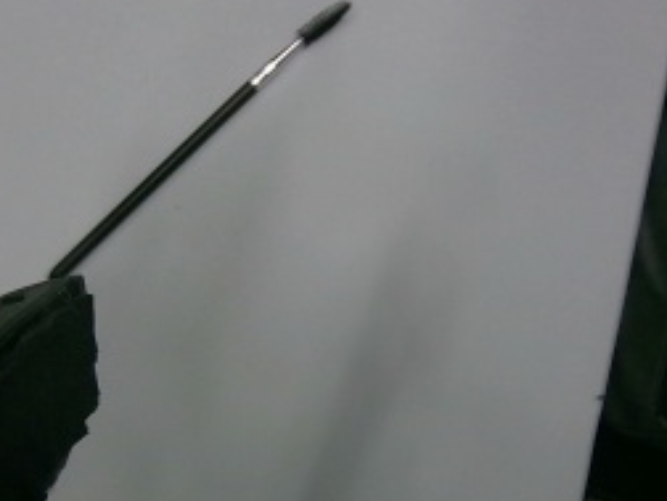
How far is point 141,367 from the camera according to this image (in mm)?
217

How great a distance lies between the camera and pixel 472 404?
21.3cm

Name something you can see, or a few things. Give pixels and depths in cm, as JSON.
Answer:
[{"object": "brush", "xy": [199, 133], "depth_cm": 24.1}]

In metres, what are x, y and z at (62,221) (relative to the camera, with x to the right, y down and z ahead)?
(-0.111, -0.012, 0.232)

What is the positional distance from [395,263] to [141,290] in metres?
0.10

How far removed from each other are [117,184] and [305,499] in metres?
0.14

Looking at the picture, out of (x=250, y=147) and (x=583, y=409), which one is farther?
(x=250, y=147)

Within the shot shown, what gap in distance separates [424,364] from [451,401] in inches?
0.66

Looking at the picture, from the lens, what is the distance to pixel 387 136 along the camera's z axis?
9.53 inches

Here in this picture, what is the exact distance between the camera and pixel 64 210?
23.4cm

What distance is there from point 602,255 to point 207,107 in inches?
6.78

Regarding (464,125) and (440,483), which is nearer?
(440,483)

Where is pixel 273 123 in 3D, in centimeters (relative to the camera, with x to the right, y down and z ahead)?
(-2.5, -5.3, 24.4)

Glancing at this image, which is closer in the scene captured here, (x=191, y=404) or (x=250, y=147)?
(x=191, y=404)

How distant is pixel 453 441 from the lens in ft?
0.69

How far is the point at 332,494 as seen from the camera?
20.4 cm

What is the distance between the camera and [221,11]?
25.9 cm

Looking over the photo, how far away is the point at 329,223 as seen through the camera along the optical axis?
232mm
